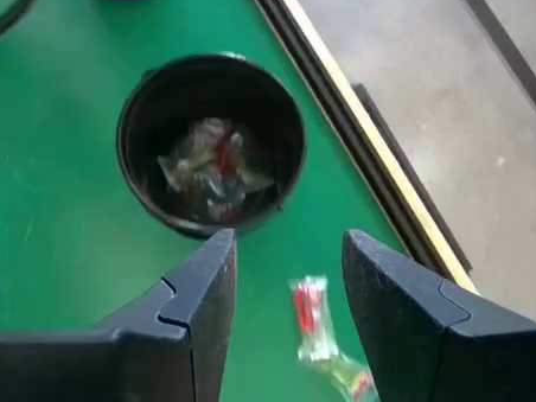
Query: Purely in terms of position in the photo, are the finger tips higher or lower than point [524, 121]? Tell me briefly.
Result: The finger tips are lower in the photo.
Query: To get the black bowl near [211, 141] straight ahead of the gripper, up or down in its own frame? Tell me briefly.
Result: Shift down.
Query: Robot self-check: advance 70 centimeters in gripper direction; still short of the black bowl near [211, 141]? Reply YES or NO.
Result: NO
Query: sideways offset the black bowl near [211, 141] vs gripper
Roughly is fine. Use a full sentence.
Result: To be in line with the black bowl near [211, 141], the fingertips should slide 6 centimeters left.
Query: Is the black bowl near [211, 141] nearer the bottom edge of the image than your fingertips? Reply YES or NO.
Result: NO.
